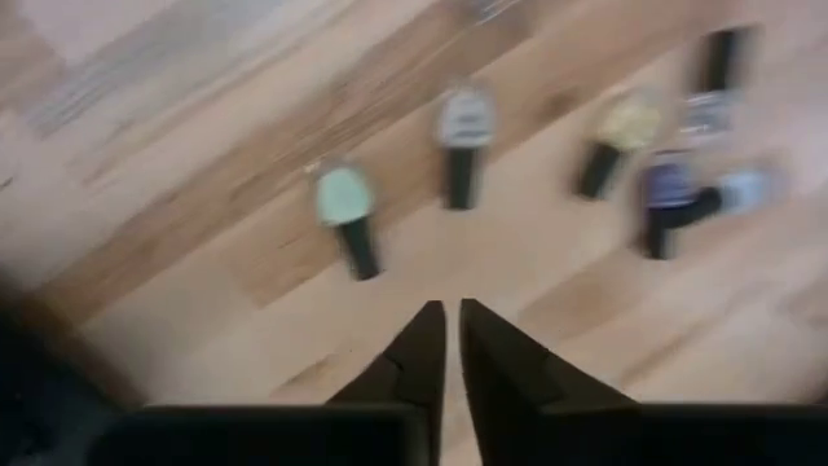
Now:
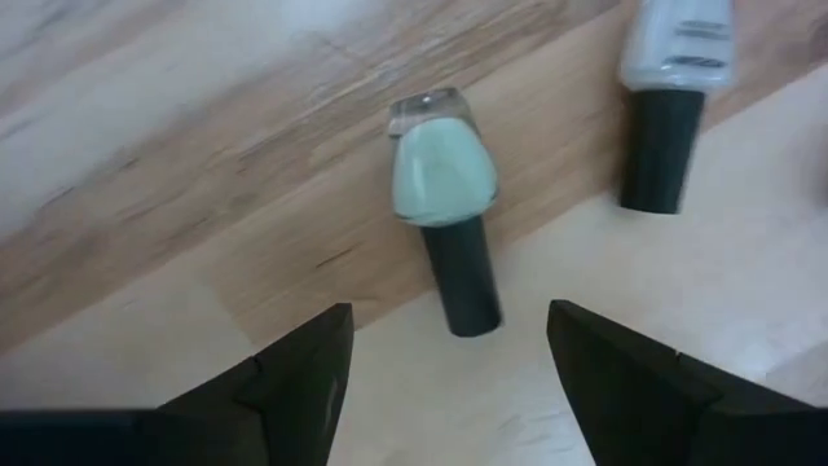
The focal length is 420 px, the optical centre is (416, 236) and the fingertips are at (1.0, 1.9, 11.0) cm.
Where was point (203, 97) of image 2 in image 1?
[209, 161]
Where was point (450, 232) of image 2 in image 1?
[351, 225]
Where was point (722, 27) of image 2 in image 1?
[482, 116]
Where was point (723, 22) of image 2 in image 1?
[482, 114]
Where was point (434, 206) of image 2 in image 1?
[338, 215]
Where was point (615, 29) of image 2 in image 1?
[431, 113]
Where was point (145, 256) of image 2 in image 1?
[182, 249]
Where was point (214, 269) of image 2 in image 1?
[220, 254]
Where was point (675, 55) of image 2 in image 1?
[459, 131]
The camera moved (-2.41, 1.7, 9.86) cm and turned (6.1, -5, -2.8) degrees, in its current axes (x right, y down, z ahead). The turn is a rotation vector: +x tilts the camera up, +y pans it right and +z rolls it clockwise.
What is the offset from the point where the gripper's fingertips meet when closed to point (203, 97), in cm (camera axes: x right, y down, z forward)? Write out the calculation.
In image 1: (209, 161)
Lens distortion: small
Corrected for the turn = (209, 161) rotated by (-6.1, 5, 2.8) degrees = (258, 200)
Disparity in y = 200 - 97 = 103 px
Pixels from centre = 200 - 236 = -36 px
Depth = (focal length * move down - pixels from centre * move ahead) / disparity = (420 * 1.7 - (-36) * 9.86) / 103 = (714 - (-354.96)) / 103 = 1068.96 / 103 = 10.4 cm
Right of the camera = (x - centre x) * depth / focal length = (203 - 416) * 10.4 / 420 = -5.3 cm
Down from the camera = (y - centre y) * depth / focal length = (97 - 236) * 10.4 / 420 = -3.4 cm
From the fingertips = (right, down, depth) - fingertips = (-5.3, -3.4, 10.4) - (1.0, 1.9, 11.0) = (-6.3, -5.3, -0.6) cm
Between the fingers? no
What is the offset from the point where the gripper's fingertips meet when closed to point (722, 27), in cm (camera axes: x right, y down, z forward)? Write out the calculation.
In image 1: (482, 116)
Lens distortion: small
Corrected for the turn = (482, 116) rotated by (-6.1, 5, 2.8) degrees = (523, 166)
Disparity in x = 523 - 722 = -199 px
Pixels from centre = 523 - 416 = 107 px
Depth = (focal length * move right - pixels from centre * move ahead) / disparity = (420 * (-2.41) - 107 * 9.86) / (-199) = (-1012.2 - 1055.02) / (-199) = -2067.22 / (-199) = 10.4 cm
Right of the camera = (x - centre x) * depth / focal length = (722 - 416) * 10.4 / 420 = 7.6 cm
Down from the camera = (y - centre y) * depth / focal length = (27 - 236) * 10.4 / 420 = -5.2 cm
From the fingertips = (right, down, depth) - fingertips = (7.6, -5.2, 10.4) - (1.0, 1.9, 11.0) = (6.6, -7.1, -0.6) cm
Between the fingers? no
